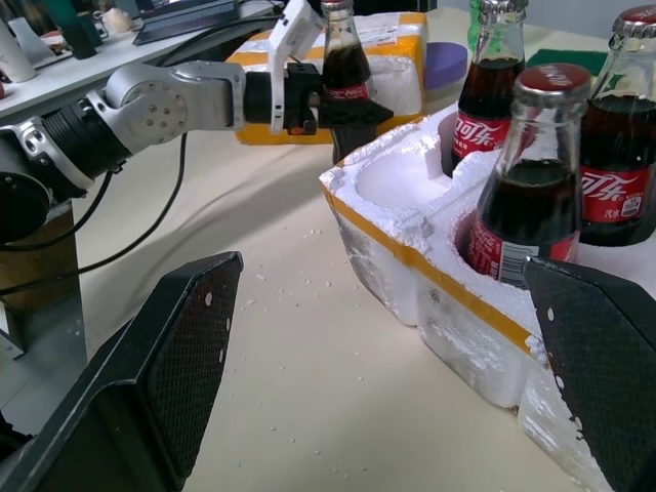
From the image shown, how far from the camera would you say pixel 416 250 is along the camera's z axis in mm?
211

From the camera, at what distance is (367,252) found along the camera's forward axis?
0.265m

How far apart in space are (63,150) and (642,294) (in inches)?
14.53

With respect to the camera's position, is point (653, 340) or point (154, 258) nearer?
point (653, 340)

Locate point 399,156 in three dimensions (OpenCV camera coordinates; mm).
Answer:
(56, -66, 295)

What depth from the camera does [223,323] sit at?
0.089 meters

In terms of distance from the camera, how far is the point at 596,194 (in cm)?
21.4

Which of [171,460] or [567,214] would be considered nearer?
[171,460]

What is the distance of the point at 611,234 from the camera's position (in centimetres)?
22.2

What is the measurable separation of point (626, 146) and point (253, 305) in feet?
0.905

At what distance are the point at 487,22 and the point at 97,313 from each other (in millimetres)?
394

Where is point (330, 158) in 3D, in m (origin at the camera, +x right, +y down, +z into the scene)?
(0.010, -0.108, 0.500)

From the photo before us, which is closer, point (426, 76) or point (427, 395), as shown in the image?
point (427, 395)

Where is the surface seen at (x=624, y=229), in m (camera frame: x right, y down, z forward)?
(0.166, -0.009, 0.219)

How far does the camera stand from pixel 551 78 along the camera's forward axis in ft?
0.498

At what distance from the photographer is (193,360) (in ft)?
0.235

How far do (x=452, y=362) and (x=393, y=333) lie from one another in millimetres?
54

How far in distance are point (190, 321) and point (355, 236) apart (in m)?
0.202

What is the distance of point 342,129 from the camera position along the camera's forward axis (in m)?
0.404

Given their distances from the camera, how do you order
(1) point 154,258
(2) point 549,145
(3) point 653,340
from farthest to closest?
(1) point 154,258, (2) point 549,145, (3) point 653,340

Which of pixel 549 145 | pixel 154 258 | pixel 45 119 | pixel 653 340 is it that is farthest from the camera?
pixel 154 258

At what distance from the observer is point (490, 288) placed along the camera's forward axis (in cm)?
18.6

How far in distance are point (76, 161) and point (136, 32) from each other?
1247 millimetres
